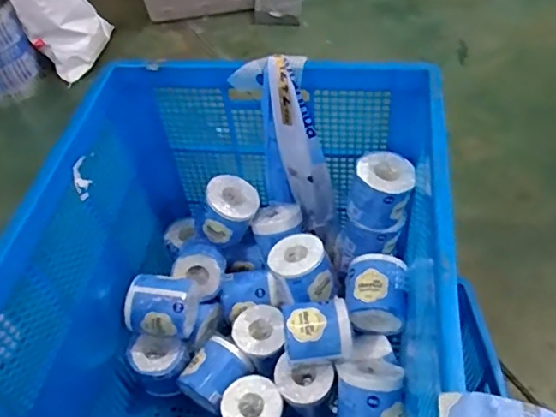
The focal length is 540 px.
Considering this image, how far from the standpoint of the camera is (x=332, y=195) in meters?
1.069

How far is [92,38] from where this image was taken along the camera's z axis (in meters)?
2.717

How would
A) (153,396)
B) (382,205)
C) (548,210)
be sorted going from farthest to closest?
(548,210)
(153,396)
(382,205)

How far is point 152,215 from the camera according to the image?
1106 millimetres

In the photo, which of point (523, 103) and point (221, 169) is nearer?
point (221, 169)

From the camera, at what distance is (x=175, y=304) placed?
955 mm

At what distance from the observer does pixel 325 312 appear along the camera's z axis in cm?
92.1

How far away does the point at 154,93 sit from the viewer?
943mm

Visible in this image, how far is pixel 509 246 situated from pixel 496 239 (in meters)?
0.053

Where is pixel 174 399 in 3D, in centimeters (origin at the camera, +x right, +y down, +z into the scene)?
(-19.8, 36.6, 103.4)

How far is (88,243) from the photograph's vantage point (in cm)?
87.4

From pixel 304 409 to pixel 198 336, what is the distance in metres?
0.250

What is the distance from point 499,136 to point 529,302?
26.99 inches

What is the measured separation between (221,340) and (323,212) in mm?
321

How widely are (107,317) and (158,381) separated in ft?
0.599

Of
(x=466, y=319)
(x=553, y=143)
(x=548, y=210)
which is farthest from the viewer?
(x=553, y=143)

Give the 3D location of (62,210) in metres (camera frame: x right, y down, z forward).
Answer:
(-0.318, 0.002, 0.797)

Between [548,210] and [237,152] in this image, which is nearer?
[237,152]

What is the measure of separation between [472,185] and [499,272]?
0.367m

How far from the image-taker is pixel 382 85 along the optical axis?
89.9cm

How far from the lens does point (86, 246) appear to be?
86.7 cm

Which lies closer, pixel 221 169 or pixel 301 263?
pixel 301 263

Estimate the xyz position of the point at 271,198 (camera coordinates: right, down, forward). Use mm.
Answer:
(-14, -21, 1104)
